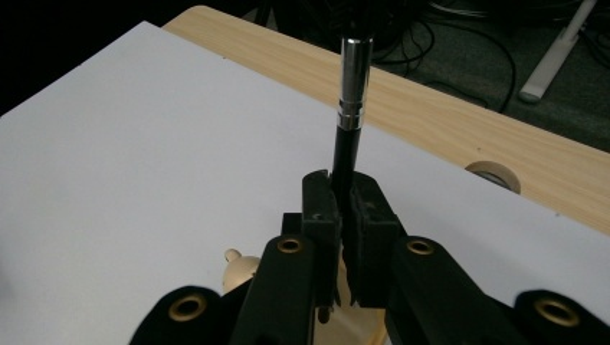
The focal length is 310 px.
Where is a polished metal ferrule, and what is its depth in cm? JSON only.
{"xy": [357, 48], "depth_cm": 6.7}
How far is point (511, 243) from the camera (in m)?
0.234
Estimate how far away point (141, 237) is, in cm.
29.3
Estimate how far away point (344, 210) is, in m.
0.095
